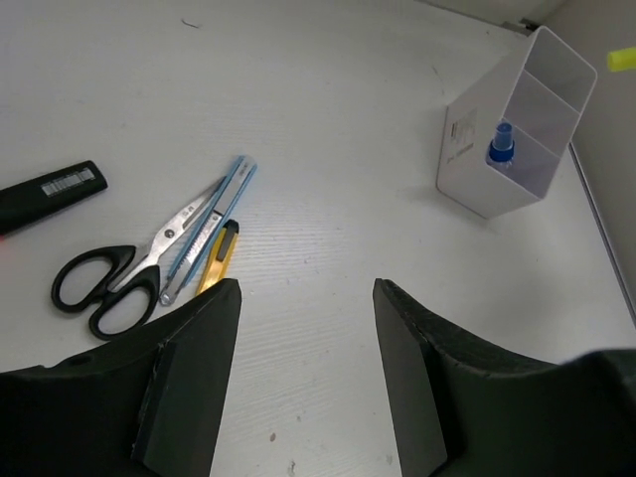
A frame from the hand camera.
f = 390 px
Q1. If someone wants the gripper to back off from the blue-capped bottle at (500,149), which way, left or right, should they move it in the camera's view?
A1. Left.

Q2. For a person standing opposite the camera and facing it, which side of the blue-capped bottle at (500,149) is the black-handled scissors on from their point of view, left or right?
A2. Right.

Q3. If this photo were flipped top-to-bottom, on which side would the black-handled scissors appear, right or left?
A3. Left.

